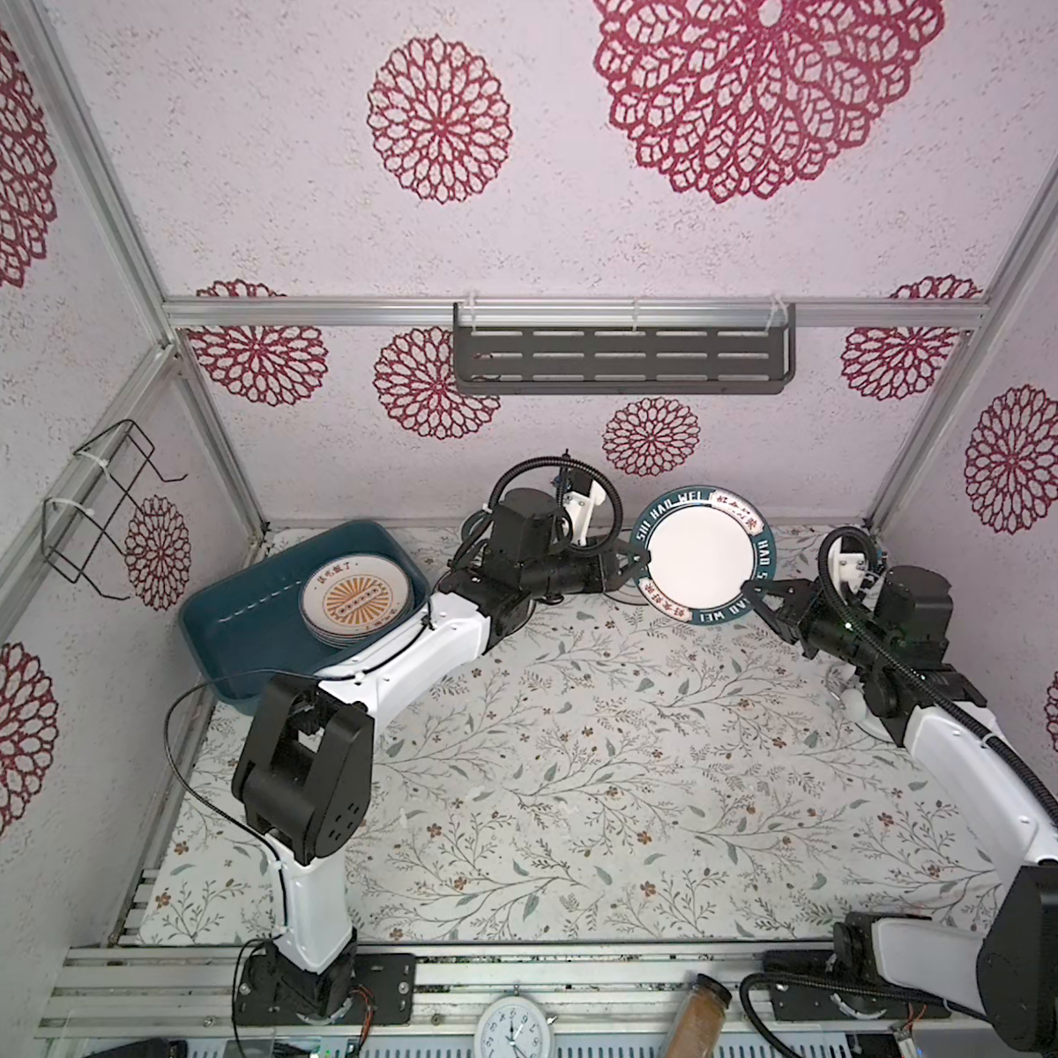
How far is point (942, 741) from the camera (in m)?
0.551
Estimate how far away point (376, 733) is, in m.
0.525
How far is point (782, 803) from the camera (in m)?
0.902
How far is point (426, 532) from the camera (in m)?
1.235
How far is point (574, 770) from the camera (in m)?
0.929
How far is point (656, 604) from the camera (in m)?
0.806
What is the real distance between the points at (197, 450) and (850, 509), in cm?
119.8
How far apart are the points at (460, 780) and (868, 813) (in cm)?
56.1
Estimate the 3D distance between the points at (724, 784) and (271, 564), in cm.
78.7
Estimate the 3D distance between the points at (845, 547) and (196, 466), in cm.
100.2
